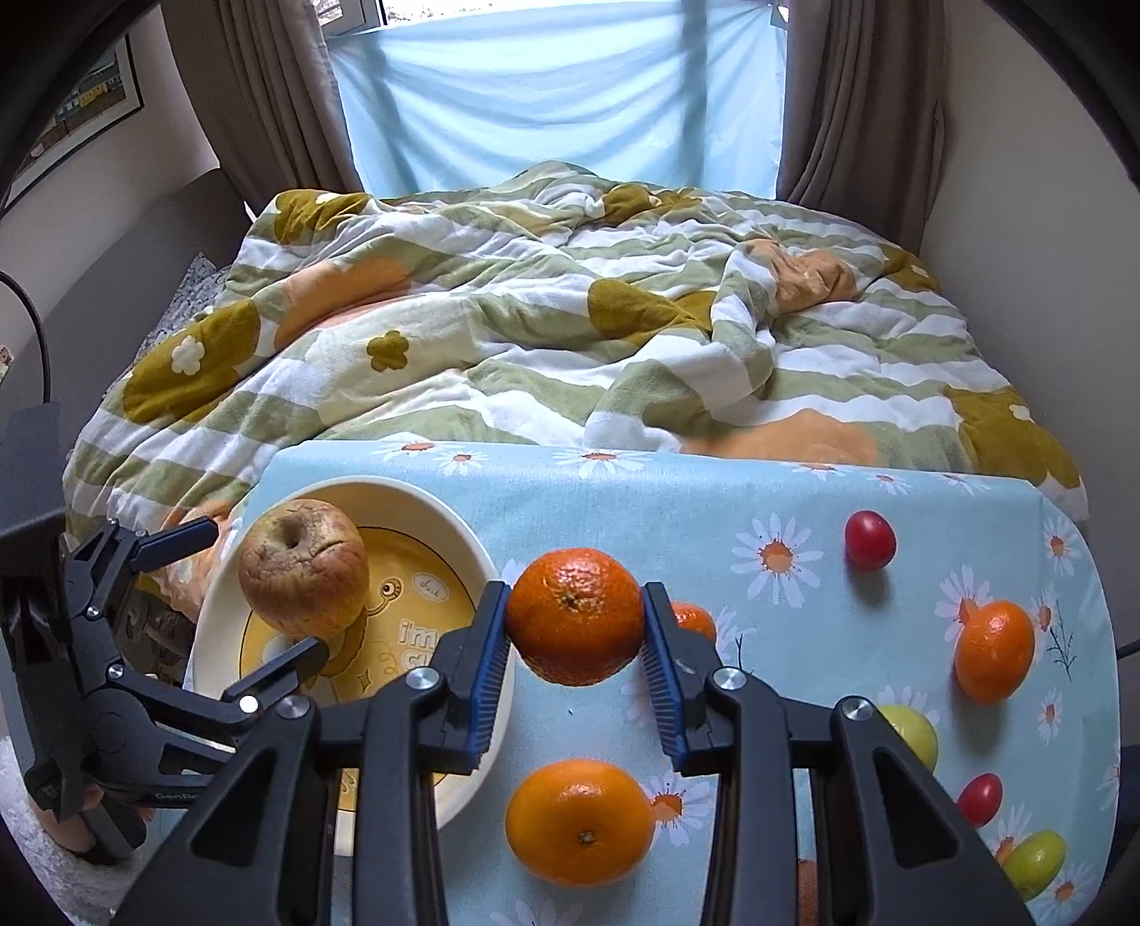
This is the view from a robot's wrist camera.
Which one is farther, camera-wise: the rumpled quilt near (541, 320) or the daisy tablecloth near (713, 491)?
rumpled quilt
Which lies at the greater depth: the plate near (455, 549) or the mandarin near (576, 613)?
plate
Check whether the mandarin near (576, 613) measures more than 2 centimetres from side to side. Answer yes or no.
yes
